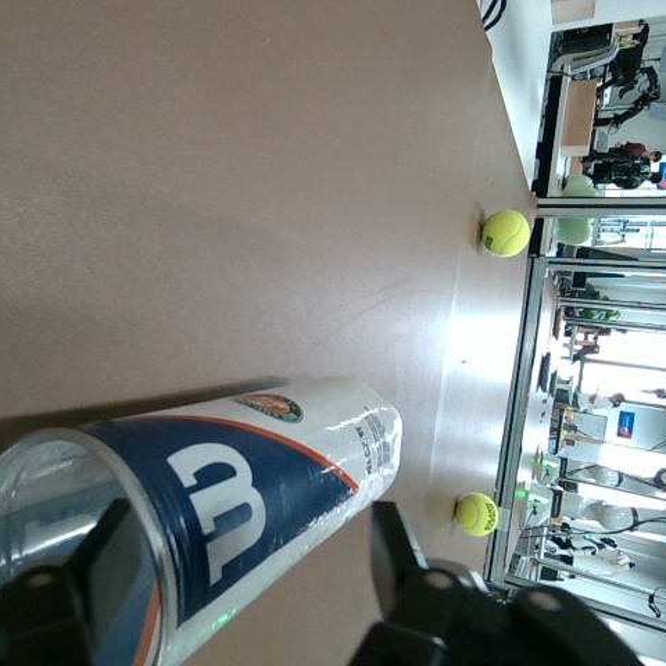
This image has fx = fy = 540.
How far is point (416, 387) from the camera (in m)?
0.592
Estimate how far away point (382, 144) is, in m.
0.419
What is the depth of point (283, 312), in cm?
31.0
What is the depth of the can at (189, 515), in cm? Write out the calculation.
Physical size ≈ 7.0 cm
Edges: (170, 410), (211, 635)
Apparent size = √((211 − 170)² + (635 − 410)²) = 229 px
Depth = focal length × physical size / apparent size = 540 × 7.0 / 229 = 16.5 cm
